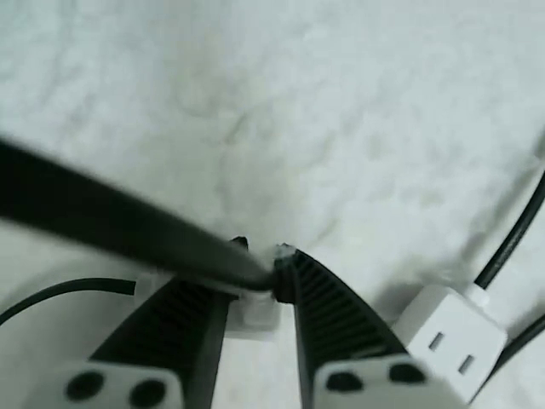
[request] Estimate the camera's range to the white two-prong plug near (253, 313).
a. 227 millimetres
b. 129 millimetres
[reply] b. 129 millimetres
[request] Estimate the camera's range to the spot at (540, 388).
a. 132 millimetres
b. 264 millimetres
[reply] a. 132 millimetres
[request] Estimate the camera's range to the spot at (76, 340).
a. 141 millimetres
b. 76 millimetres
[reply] a. 141 millimetres
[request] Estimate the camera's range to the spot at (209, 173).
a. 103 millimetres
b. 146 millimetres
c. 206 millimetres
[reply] b. 146 millimetres
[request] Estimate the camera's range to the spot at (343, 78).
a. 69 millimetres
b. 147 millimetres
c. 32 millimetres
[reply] b. 147 millimetres
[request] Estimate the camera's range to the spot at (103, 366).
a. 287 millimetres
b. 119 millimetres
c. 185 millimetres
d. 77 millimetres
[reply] d. 77 millimetres
